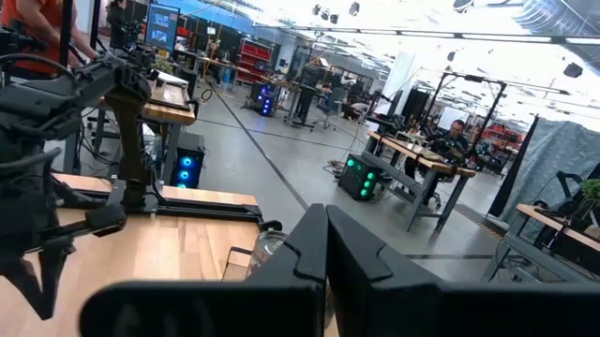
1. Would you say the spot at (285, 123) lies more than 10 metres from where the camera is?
No
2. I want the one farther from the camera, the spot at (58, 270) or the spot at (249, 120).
Farther: the spot at (249, 120)
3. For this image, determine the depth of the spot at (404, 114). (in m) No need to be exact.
Roughly 3.4 metres from the viewpoint.
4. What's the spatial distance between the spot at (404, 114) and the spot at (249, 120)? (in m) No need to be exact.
3.1 metres
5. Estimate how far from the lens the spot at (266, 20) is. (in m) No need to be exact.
About 5.5 metres.
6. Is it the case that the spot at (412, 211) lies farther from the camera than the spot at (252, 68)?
No
